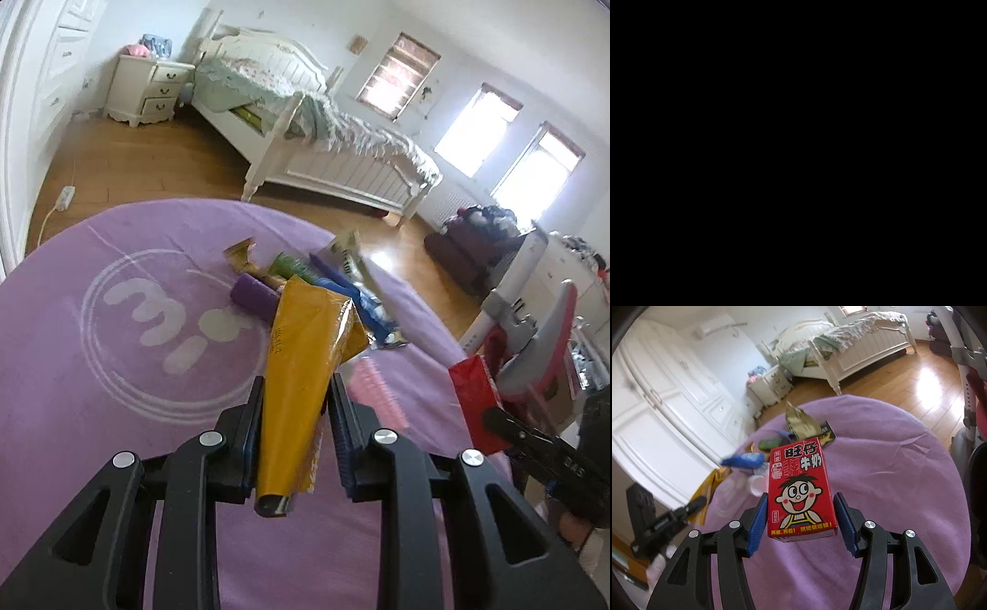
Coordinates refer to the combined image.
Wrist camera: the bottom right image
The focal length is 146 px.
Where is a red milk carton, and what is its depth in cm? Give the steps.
Position in the image: (801, 490)
Edge pixels: (767, 498), (829, 485)
Size in the image = √((829 − 767)² + (498 − 485)²) = 63 px
True size ≈ 4.9 cm
Distance = focal length × true size ÷ size in the image = 146 × 4.9 ÷ 63 = 11.4 cm
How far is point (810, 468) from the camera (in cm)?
12.0
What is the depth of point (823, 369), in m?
1.28
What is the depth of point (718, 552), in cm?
5.4
